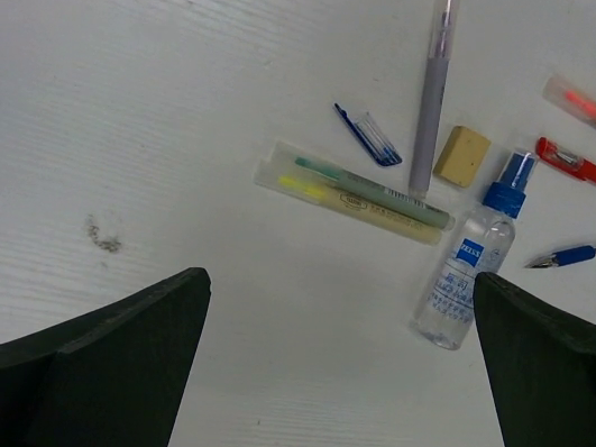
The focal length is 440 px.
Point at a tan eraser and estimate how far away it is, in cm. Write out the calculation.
Pixel: (462, 156)
Edge pixels: (449, 183), (474, 130)
Apparent size = sqrt((474 - 449)^2 + (183 - 130)^2) = 59 px
True size: about 3.4 cm
Distance from the camera = focal length * true size / apparent size = 440 * 3.4 / 59 = 25.4 cm
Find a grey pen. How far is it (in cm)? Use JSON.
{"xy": [432, 87], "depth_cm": 25.2}
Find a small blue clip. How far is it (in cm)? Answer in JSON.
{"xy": [368, 135], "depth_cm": 25.1}
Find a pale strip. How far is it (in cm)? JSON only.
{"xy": [354, 199], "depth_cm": 25.5}
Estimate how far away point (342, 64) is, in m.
0.24
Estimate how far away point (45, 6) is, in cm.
19.7
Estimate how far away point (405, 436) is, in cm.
31.6
